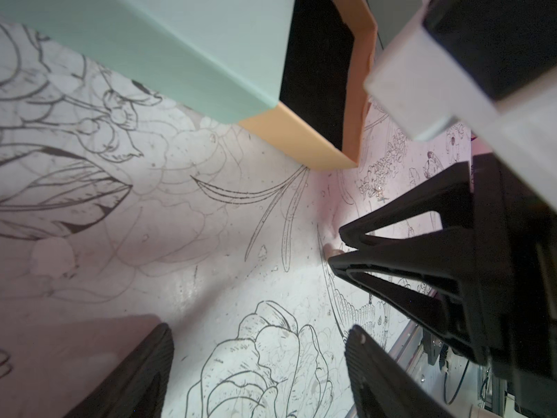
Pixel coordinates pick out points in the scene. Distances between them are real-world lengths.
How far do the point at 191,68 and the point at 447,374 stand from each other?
0.560 meters

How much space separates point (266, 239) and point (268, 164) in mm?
40

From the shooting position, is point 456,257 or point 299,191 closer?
point 456,257

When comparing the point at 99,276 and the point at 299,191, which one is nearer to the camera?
the point at 99,276

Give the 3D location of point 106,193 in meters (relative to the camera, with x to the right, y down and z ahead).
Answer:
(-0.062, -0.005, 0.079)

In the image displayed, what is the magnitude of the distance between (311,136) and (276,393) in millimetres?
145

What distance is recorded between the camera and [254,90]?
0.079 metres

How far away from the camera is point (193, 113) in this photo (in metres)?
0.101

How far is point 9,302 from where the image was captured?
6.3cm

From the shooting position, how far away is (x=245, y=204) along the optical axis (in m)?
0.122

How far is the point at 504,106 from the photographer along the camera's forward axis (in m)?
0.065

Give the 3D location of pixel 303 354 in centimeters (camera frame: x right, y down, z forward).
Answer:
(1.6, 9.3, 16.3)

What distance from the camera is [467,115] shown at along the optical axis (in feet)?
0.228

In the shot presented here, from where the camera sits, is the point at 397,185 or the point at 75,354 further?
the point at 397,185

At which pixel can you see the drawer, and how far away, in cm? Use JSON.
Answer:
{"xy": [300, 144], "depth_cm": 12.2}

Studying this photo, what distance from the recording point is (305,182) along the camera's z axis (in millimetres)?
156

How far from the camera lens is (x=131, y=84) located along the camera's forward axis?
0.083 metres

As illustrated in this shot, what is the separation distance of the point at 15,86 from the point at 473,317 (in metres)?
0.181
